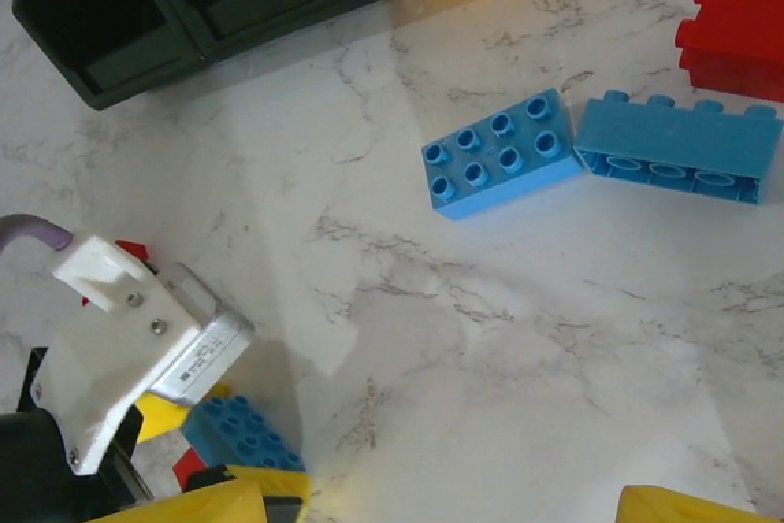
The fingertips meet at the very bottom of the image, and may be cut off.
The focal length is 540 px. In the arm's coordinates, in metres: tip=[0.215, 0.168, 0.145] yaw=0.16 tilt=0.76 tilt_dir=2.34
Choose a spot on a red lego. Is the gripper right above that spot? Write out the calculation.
Red lego: at (758, 37)
Where the gripper would land: (609, 447)
Gap right in the image ~ 0.062 m
Gap up in the image ~ 0.133 m
Image right, in the arm's axes = (cos(yaw), sin(yaw)) = (cos(0.16), sin(0.16)) = (0.987, 0.159)
Image up, in the arm's axes = (-sin(yaw), cos(yaw)) = (-0.159, 0.987)
Move = gap right * image right + gap up * image up = 0.062 * (0.987, 0.159) + 0.133 * (-0.159, 0.987) = (0.040, 0.141) m
Goal = tip + move = (0.215, 0.168) + (0.040, 0.141) = (0.255, 0.309) m
Length of the move = sqrt(0.040**2 + 0.141**2) = 0.147 m
Lined up (within 0.02 m)? 0.147 >= 0.02, so no
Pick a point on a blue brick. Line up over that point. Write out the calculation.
Blue brick: at (223, 429)
Where the gripper would land: (609, 447)
Gap right in the image ~ -0.181 m
Gap up in the image ~ 0.004 m
Image right, in the arm's axes = (cos(yaw), sin(yaw)) = (cos(0.16), sin(0.16)) = (0.987, 0.159)
Image up, in the arm's axes = (-sin(yaw), cos(yaw)) = (-0.159, 0.987)
Move = gap right * image right + gap up * image up = -0.181 * (0.987, 0.159) + 0.004 * (-0.159, 0.987) = (-0.179, -0.025) m
Goal = tip + move = (0.215, 0.168) + (-0.179, -0.025) = (0.036, 0.143) m
Length of the move = sqrt((-0.179)**2 + (-0.025)**2) = 0.181 m
Lined up before moving (within 0.02 m)? 0.181 >= 0.02, so no
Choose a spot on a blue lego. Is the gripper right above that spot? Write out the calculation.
Blue lego: at (706, 151)
Where the gripper would land: (609, 447)
Gap right in the image ~ 0.044 m
Gap up in the image ~ 0.098 m
Image right, in the arm's axes = (cos(yaw), sin(yaw)) = (cos(0.16), sin(0.16)) = (0.987, 0.159)
Image up, in the arm's axes = (-sin(yaw), cos(yaw)) = (-0.159, 0.987)
Move = gap right * image right + gap up * image up = 0.044 * (0.987, 0.159) + 0.098 * (-0.159, 0.987) = (0.028, 0.104) m
Goal = tip + move = (0.215, 0.168) + (0.028, 0.104) = (0.243, 0.272) m
Length of the move = sqrt(0.028**2 + 0.104**2) = 0.108 m
Lined up (within 0.02 m)? 0.108 >= 0.02, so no
